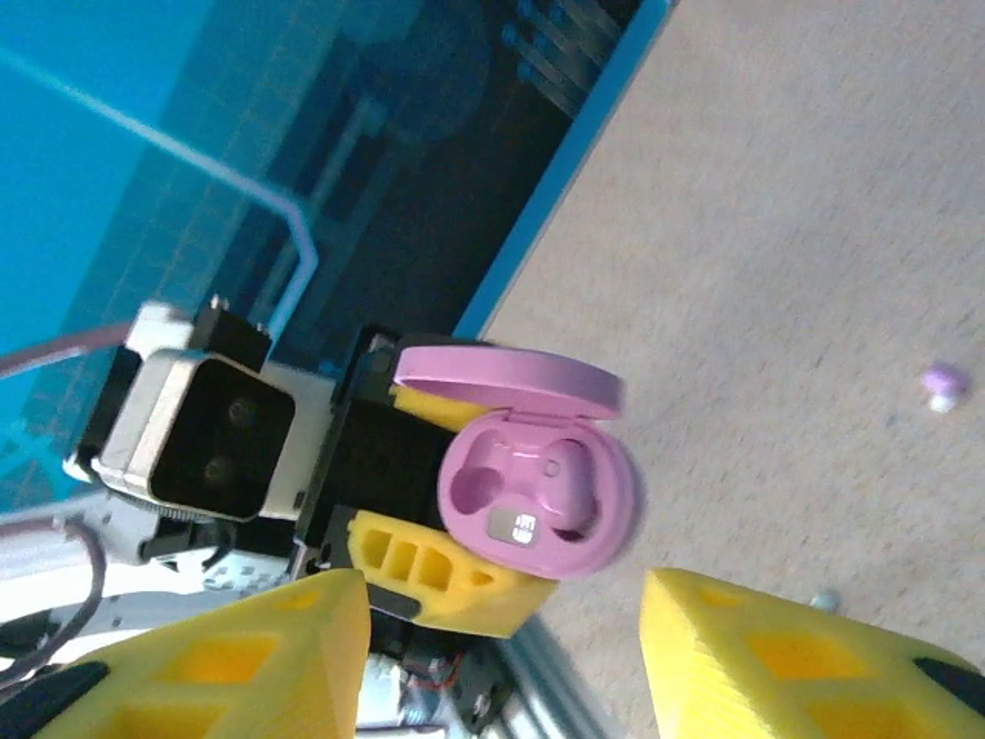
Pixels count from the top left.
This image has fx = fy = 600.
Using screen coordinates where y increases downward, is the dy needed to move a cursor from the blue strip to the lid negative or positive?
positive
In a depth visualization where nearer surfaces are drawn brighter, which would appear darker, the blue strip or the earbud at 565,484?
the blue strip
